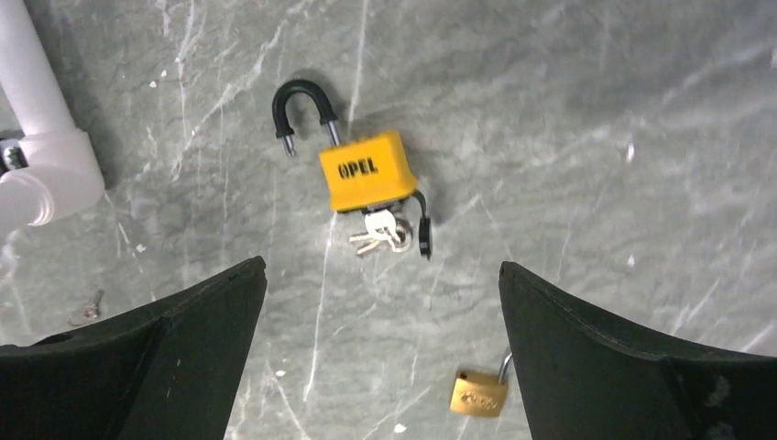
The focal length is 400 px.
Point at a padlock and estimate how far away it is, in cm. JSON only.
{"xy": [478, 398], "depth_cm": 28.2}
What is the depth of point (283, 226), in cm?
26.6
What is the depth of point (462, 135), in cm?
22.5
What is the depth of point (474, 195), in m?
0.24
